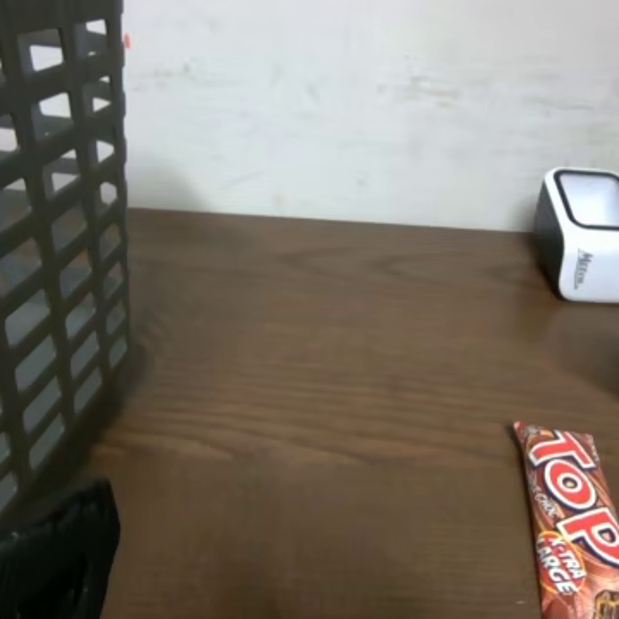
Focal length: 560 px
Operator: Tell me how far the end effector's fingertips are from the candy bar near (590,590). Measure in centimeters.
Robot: Around 20.4 cm
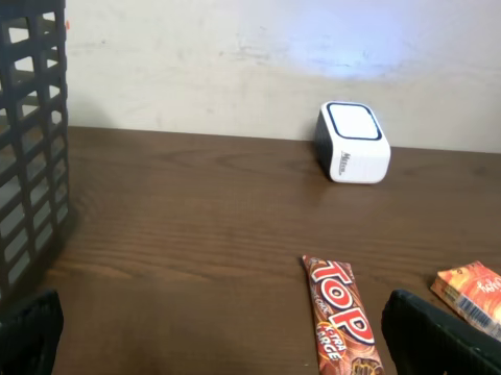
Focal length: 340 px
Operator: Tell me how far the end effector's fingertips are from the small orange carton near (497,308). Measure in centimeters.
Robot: Around 30.5 cm
